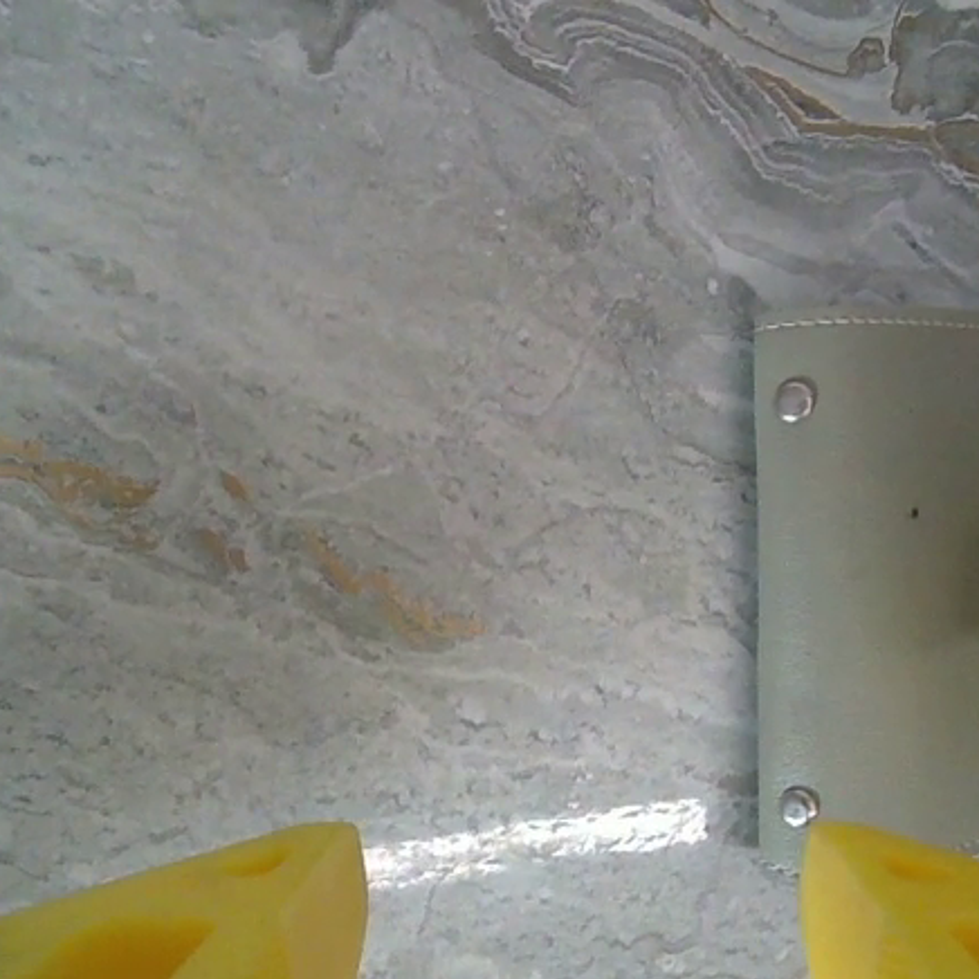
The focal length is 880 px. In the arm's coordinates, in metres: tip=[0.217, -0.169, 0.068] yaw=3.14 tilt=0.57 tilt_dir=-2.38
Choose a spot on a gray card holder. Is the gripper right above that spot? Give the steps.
Gray card holder: pixel (926, 436)
Going straight down, the gripper lands at: (435, 733)
Error right in the picture: about 0.084 m
Error up in the picture: about 0.049 m
Picture right, in the arm's axes = (cos(yaw), sin(yaw)) = (cos(3.14), sin(3.14)) = (-1.000, 0.002)
Picture up, in the arm's axes = (-sin(yaw), cos(yaw)) = (-0.002, -1.000)
Move = error right * picture right + error up * picture up = 0.084 * (-1.000, 0.002) + 0.049 * (-0.002, -1.000) = (-0.084, -0.049) m
Target = tip + move = (0.217, -0.169) + (-0.084, -0.049) = (0.133, -0.218) m
Length of the move = sqrt((-0.084)^2 + (-0.049)^2) = 0.097 m
Lined up (within 0.02 m)? 0.097 >= 0.02, so no
